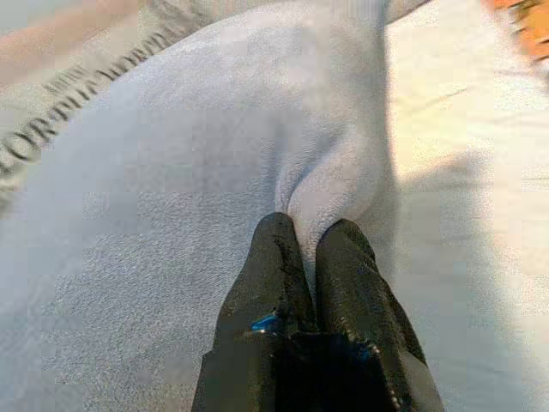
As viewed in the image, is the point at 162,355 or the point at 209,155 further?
the point at 209,155

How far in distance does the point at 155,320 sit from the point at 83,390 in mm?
25

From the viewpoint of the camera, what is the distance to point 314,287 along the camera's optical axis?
0.250 feet

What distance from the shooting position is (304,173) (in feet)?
0.345

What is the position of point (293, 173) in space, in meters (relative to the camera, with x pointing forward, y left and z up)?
(0.109, -0.006, 0.010)

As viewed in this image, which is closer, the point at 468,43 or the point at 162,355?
the point at 162,355

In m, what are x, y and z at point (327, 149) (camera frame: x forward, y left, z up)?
(0.110, -0.017, 0.018)

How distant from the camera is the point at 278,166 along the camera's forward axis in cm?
11.6

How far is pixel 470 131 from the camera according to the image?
425 millimetres

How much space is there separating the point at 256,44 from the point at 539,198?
0.292 metres

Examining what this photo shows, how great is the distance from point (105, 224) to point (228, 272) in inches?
2.00

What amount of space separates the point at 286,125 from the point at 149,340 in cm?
8.1

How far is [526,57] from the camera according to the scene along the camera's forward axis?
46.9cm

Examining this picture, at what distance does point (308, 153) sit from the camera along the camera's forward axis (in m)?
0.112

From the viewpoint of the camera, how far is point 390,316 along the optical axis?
0.063 m

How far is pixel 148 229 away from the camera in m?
0.117

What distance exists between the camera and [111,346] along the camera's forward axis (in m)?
0.097

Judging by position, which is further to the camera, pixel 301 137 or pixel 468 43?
pixel 468 43

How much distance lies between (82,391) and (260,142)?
0.302ft

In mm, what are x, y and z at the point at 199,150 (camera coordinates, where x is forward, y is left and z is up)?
(132, 28, 21)

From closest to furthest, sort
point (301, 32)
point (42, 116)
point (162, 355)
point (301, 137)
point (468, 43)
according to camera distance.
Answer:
point (162, 355), point (301, 137), point (301, 32), point (468, 43), point (42, 116)

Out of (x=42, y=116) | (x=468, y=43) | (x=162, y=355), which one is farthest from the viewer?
(x=42, y=116)

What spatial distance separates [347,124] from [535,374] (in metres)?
0.217
